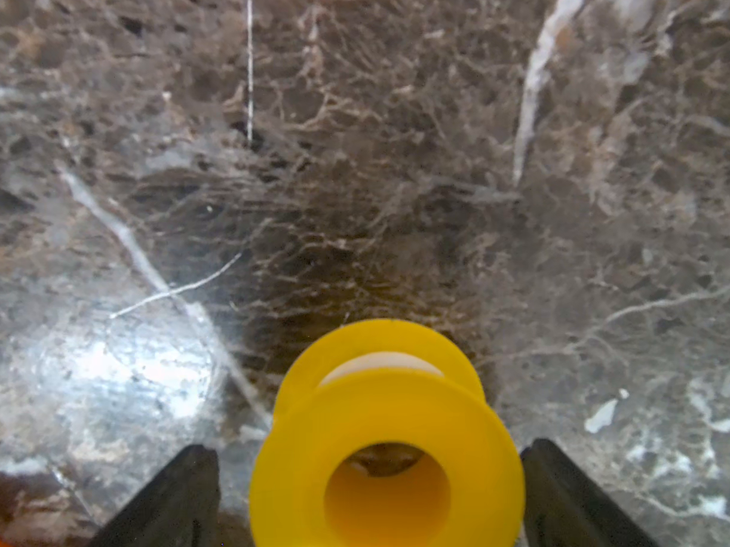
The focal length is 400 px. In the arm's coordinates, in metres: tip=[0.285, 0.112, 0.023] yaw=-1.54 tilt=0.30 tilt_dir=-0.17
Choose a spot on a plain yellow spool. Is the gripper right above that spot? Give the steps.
Plain yellow spool: at (386, 492)
Spot straight below the gripper: (366, 424)
Offset right in the image ≈ 0.005 m
Offset up in the image ≈ -0.013 m
Image right, in the arm's axes = (cos(yaw), sin(yaw)) = (cos(-1.54), sin(-1.54)) = (0.031, -1.000)
Image up, in the arm's axes = (-sin(yaw), cos(yaw)) = (1.000, 0.031)
Move = offset right * image right + offset up * image up = 0.005 * (0.031, -1.000) + (-0.013) * (1.000, 0.031) = (-0.013, -0.005) m
Target = tip + move = (0.285, 0.112) + (-0.013, -0.005) = (0.272, 0.107) m
Distance to move = sqrt((-0.013)^2 + (-0.005)^2) = 0.014 m
Lined up (within 0.02 m)? 0.014 < 0.02, so yes
